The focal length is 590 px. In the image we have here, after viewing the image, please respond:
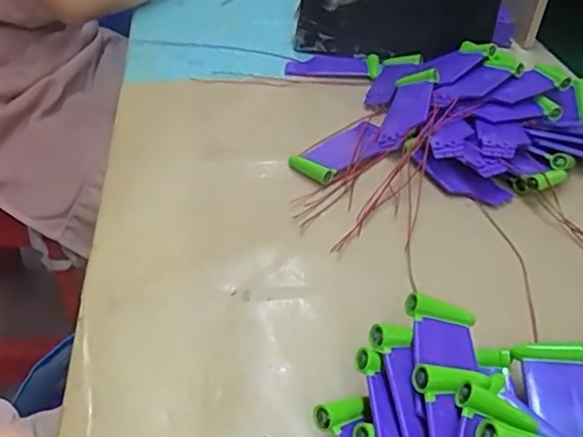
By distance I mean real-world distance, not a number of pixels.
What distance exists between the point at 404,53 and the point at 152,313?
1.210 ft

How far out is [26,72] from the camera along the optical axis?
745 millimetres

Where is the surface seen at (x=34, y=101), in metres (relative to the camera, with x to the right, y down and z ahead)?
(-0.333, -0.151, 0.750)

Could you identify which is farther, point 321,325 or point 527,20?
point 527,20

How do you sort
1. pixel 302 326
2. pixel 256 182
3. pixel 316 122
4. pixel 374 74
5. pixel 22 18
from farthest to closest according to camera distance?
1. pixel 22 18
2. pixel 374 74
3. pixel 316 122
4. pixel 256 182
5. pixel 302 326

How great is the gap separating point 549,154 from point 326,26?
0.838 feet

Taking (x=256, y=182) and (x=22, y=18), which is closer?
(x=256, y=182)

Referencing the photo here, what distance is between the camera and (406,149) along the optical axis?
467 mm

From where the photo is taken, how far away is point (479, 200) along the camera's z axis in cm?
43.1

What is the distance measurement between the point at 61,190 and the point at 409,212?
508 millimetres

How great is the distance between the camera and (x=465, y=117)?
475 mm

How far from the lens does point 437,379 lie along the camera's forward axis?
26.3 centimetres

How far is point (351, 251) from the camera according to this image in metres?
0.387

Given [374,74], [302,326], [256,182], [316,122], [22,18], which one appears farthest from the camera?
[22,18]

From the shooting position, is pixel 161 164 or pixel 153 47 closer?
pixel 161 164

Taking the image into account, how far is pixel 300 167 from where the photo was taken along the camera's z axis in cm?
45.1

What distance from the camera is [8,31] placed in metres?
0.723

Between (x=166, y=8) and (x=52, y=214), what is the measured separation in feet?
0.989

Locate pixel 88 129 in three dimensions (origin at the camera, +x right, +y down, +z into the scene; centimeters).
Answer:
(-28.4, -12.5, 81.4)

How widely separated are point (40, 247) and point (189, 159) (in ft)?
1.702

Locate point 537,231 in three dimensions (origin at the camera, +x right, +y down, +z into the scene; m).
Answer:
(0.168, 0.008, 0.412)

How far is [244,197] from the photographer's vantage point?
42.7cm

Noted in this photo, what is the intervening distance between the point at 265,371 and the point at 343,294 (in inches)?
2.86
